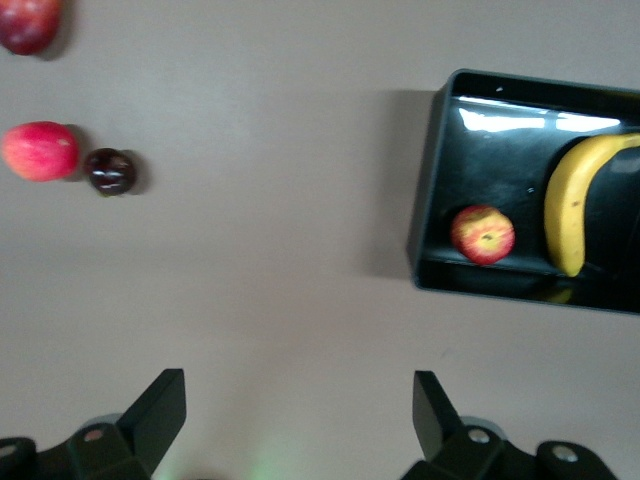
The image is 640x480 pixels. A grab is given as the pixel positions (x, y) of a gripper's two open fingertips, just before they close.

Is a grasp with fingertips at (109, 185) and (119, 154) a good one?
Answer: No

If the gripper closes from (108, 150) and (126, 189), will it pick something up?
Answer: No

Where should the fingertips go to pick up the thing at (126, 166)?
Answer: [[108, 139], [124, 201]]

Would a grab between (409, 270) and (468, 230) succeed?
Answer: No

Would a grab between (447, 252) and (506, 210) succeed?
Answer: Yes

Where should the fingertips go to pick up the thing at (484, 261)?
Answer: [[450, 255], [508, 215]]

